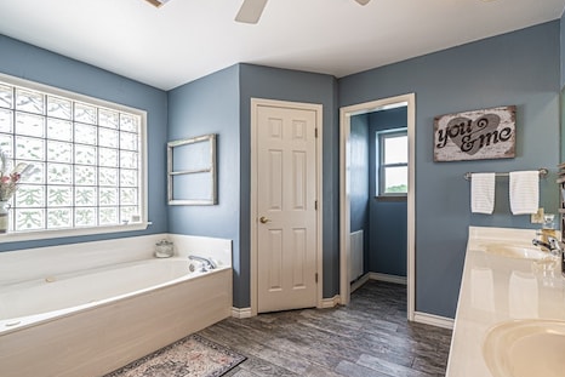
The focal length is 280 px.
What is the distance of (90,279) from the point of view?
246 cm

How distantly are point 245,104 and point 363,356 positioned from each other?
2.28 metres

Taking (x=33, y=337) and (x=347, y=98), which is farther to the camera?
(x=347, y=98)

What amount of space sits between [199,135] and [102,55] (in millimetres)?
1032

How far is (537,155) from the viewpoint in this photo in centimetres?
196

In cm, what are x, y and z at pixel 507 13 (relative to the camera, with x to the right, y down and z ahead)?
(153, -118, 189)

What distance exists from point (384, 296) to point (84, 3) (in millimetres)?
3628

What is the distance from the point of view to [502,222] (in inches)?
80.7

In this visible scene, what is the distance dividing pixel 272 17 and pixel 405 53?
4.03 feet

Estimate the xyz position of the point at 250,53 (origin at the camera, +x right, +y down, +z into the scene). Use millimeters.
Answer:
(-272, -1166, 2495)

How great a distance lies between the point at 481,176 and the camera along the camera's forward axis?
2.08 meters

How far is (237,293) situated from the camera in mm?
2597

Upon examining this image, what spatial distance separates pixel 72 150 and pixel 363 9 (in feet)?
8.92

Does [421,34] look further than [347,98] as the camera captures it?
No

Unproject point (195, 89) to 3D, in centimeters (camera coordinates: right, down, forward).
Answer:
(-91, -105, 305)

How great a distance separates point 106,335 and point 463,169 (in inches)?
112

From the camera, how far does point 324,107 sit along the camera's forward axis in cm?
286

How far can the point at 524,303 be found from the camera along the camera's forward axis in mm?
769

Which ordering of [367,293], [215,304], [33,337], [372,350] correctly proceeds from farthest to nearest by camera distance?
1. [367,293]
2. [215,304]
3. [372,350]
4. [33,337]

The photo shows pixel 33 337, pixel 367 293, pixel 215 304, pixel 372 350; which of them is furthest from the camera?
pixel 367 293

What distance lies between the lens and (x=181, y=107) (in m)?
3.19

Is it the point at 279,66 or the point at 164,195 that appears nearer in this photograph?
the point at 279,66

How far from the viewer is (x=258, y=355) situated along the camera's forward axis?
193 cm
